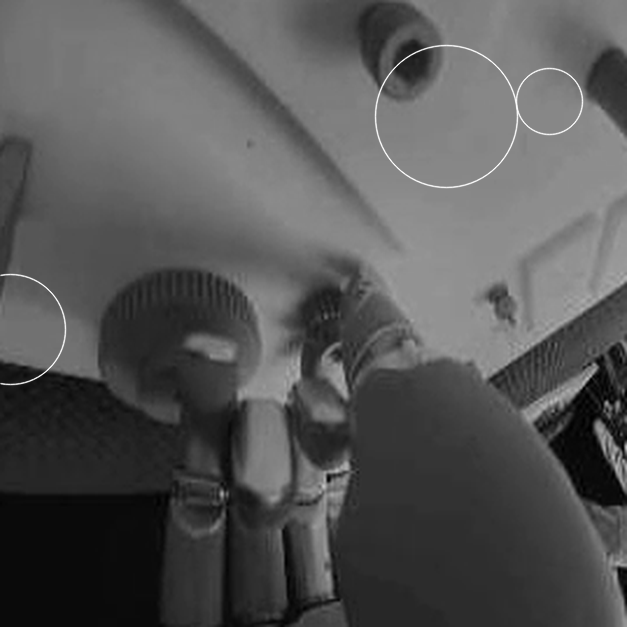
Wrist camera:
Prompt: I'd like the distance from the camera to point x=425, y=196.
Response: 0.090 m

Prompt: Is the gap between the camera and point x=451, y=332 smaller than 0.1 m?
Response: no

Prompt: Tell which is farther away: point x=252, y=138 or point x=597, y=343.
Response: point x=597, y=343

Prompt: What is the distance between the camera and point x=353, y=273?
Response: 0.124 m

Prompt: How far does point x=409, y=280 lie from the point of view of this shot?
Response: 0.138 m

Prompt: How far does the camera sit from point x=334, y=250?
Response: 0.113 m

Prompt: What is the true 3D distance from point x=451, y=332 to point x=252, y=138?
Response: 0.157 m

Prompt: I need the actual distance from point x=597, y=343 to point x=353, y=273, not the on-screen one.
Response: 0.509 m

